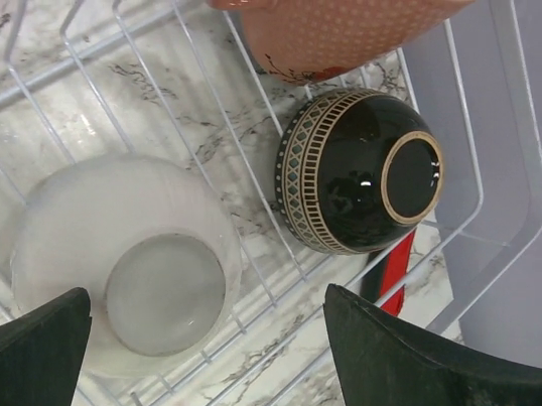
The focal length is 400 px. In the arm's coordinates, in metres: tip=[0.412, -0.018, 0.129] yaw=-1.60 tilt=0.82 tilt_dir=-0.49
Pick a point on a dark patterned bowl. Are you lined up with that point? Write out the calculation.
Dark patterned bowl: pixel (361, 171)
Going straight down, the gripper lands at: (197, 290)
Offset right in the image ≈ 0.109 m
Offset up in the image ≈ 0.046 m
Image right, in the arm's axes = (cos(yaw), sin(yaw)) = (cos(-1.60), sin(-1.60)) = (-0.029, -1.000)
Image up, in the arm's axes = (-sin(yaw), cos(yaw)) = (1.000, -0.029)
Move = offset right × image right + offset up × image up = 0.109 × (-0.029, -1.000) + 0.046 × (1.000, -0.029) = (0.043, -0.110) m
Target = tip + move = (0.412, -0.018) + (0.043, -0.110) = (0.455, -0.128) m
Distance to move = √(0.043² + (-0.110)²) = 0.118 m
Lined up (within 0.02 m)? 0.118 ≥ 0.02, so no
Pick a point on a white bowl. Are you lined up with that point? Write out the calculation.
White bowl: pixel (129, 267)
Going straight down, the gripper lands at: (197, 290)
Offset right in the image ≈ -0.026 m
Offset up in the image ≈ 0.011 m
Image right, in the arm's axes = (cos(yaw), sin(yaw)) = (cos(-1.60), sin(-1.60)) = (-0.029, -1.000)
Image up, in the arm's axes = (-sin(yaw), cos(yaw)) = (1.000, -0.029)
Move = offset right × image right + offset up × image up = -0.026 × (-0.029, -1.000) + 0.011 × (1.000, -0.029) = (0.012, 0.026) m
Target = tip + move = (0.412, -0.018) + (0.012, 0.026) = (0.424, 0.008) m
Distance to move = √(0.012² + 0.026²) = 0.029 m
Lined up (within 0.02 m)? 0.029 ≥ 0.02, so no
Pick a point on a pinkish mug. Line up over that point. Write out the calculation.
Pinkish mug: pixel (330, 30)
Going straight down, the gripper lands at: (197, 290)
Offset right in the image ≈ 0.077 m
Offset up in the image ≈ 0.112 m
Image right, in the arm's axes = (cos(yaw), sin(yaw)) = (cos(-1.60), sin(-1.60)) = (-0.029, -1.000)
Image up, in the arm's axes = (-sin(yaw), cos(yaw)) = (1.000, -0.029)
Move = offset right × image right + offset up × image up = 0.077 × (-0.029, -1.000) + 0.112 × (1.000, -0.029) = (0.110, -0.080) m
Target = tip + move = (0.412, -0.018) + (0.110, -0.080) = (0.522, -0.098) m
Distance to move = √(0.110² + (-0.080)²) = 0.136 m
Already lined up (within 0.02 m)? 0.136 ≥ 0.02, so no
